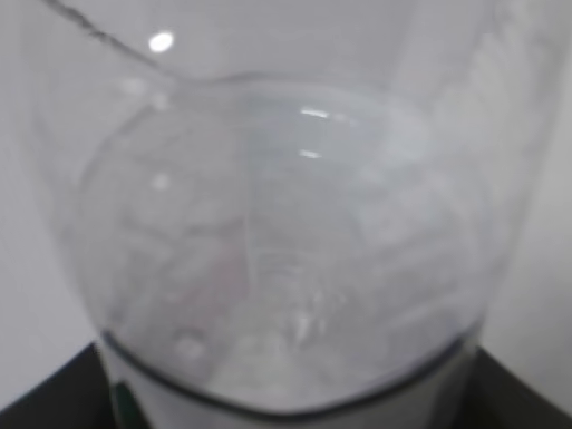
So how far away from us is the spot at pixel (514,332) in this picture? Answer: 24.8 cm
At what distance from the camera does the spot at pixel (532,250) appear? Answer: 26.0 cm
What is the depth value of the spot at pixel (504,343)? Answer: 24.9 cm
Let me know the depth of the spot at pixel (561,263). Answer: 24.3 cm
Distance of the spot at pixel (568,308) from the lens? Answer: 23.1 cm
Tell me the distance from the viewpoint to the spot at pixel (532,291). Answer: 25.0 cm
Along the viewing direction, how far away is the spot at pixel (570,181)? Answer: 25.8 cm
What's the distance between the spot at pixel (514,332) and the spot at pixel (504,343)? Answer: 0.7 cm
